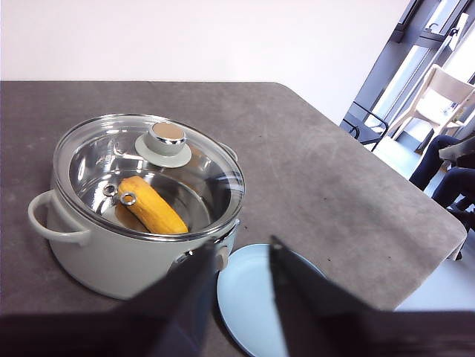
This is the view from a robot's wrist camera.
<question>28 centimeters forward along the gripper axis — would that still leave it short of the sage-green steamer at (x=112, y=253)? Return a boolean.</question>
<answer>false</answer>
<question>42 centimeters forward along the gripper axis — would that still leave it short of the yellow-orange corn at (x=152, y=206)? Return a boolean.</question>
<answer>false</answer>
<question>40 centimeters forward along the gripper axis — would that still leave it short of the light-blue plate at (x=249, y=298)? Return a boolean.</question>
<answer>false</answer>
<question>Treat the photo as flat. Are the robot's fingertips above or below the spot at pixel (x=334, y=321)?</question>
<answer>above</answer>
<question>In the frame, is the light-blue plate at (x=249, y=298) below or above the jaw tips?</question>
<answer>below</answer>
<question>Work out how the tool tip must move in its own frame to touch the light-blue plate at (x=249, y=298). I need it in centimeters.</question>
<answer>right 0.8 centimeters / down 25.9 centimeters / forward 28.0 centimeters</answer>
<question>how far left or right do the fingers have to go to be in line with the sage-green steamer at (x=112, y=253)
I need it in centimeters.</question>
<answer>left 14.0 centimeters</answer>
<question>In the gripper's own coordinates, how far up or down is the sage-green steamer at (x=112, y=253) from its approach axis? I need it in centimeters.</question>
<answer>down 13.0 centimeters</answer>
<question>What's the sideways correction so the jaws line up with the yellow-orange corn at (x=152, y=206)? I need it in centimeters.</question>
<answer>left 12.1 centimeters</answer>
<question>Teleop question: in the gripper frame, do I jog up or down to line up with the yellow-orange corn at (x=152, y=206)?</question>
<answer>down</answer>
